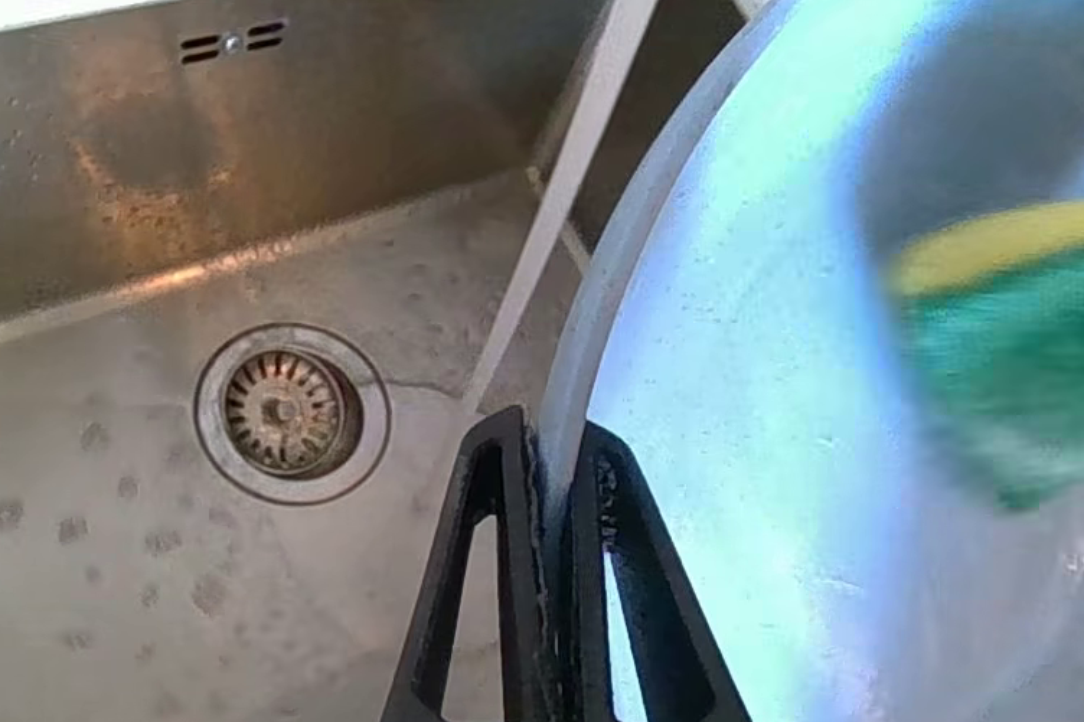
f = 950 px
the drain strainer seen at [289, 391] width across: 0.12 metres.
